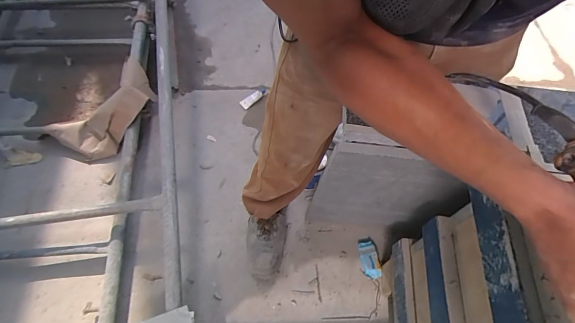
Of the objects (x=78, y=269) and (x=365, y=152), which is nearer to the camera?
(x=365, y=152)

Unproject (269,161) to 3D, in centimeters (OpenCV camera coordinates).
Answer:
(-3.9, 0.0, 76.1)

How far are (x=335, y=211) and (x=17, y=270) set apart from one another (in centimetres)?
95.2

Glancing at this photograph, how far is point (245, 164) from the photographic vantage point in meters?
1.189

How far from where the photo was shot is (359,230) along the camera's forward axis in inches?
43.45

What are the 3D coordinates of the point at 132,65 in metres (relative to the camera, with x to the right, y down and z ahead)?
(-0.517, -0.321, 1.146)

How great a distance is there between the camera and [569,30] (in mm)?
1624

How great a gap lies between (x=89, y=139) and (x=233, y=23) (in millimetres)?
724

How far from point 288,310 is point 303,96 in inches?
26.50

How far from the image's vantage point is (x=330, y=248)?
3.531 ft

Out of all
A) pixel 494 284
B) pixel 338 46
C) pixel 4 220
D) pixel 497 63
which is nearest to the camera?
pixel 338 46

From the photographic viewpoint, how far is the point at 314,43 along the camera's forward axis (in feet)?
1.016

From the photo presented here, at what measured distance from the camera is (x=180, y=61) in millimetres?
1337

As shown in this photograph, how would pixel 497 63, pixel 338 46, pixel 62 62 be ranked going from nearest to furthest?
1. pixel 338 46
2. pixel 497 63
3. pixel 62 62

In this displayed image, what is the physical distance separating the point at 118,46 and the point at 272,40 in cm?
62.2

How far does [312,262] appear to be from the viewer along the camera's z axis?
3.449 feet

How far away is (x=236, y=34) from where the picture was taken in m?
1.415

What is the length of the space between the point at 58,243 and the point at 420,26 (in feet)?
3.875

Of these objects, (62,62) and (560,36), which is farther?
(560,36)

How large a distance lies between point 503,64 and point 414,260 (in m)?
0.474

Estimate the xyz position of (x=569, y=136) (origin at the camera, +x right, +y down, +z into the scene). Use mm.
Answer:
(228, -20, 278)

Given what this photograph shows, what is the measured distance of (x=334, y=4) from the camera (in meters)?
0.279

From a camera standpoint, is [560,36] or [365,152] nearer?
[365,152]
